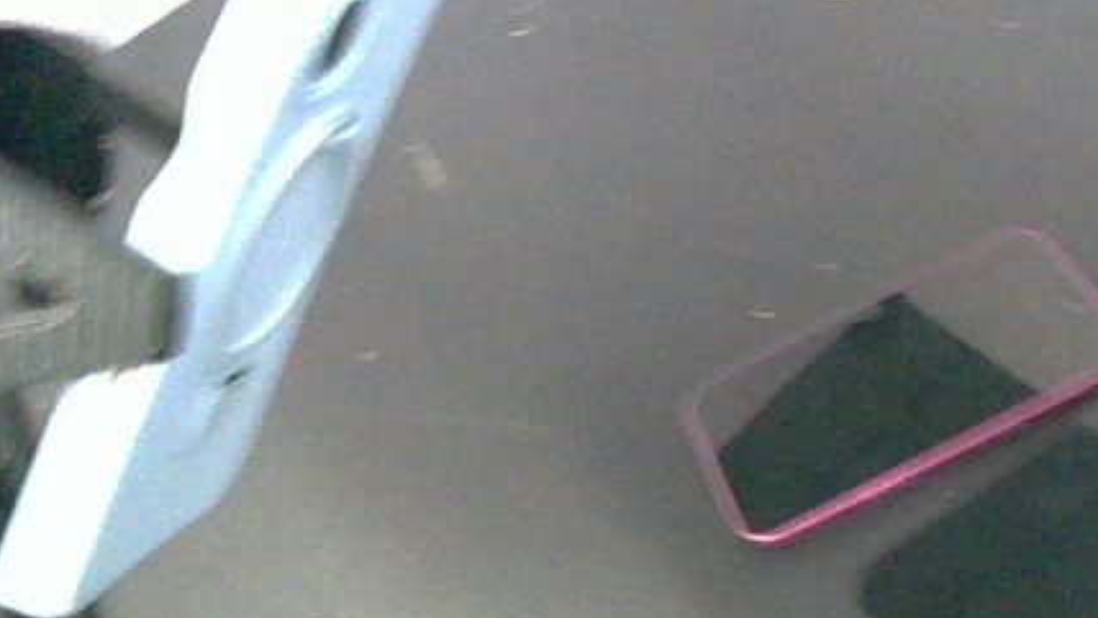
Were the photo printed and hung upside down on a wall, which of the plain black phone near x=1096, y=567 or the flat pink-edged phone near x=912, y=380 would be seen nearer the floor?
the flat pink-edged phone
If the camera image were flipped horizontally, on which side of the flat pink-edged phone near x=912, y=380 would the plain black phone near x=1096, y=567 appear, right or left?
left
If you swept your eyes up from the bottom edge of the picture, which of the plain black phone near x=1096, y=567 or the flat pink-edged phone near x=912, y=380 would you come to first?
the plain black phone
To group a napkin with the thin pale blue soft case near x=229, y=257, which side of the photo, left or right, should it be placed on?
left
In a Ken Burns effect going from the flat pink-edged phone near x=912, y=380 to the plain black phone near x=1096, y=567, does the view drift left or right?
right
